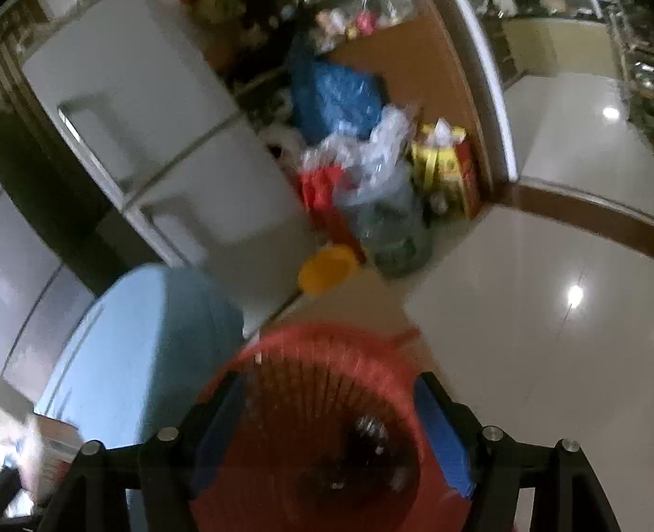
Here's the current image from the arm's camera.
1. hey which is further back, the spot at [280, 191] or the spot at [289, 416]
the spot at [280, 191]
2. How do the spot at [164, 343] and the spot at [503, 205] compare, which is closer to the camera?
the spot at [164, 343]
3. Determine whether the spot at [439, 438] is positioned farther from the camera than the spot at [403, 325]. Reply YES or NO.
NO
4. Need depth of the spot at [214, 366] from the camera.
32.0 cm
